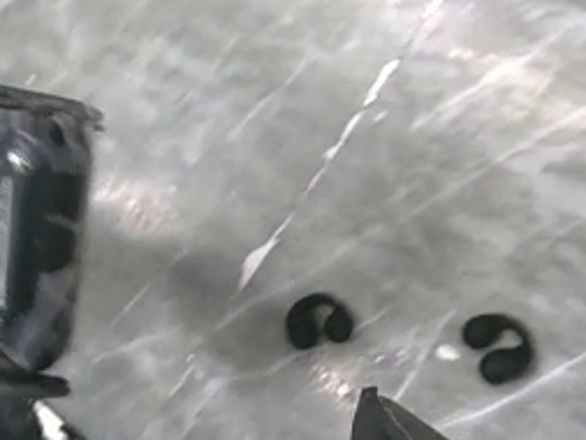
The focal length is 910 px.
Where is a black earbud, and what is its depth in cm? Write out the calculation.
Position in the image: (316, 318)
Edges: (286, 325), (350, 313)
Size in the image = √((350 - 286)² + (325 - 313)²) = 65 px
Actual size ≈ 2.6 cm
Distance from the camera = focal length × actual size / size in the image = 910 × 2.6 / 65 = 36.4 cm
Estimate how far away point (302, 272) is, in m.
0.376
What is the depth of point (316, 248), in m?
0.373
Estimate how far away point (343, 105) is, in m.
0.368
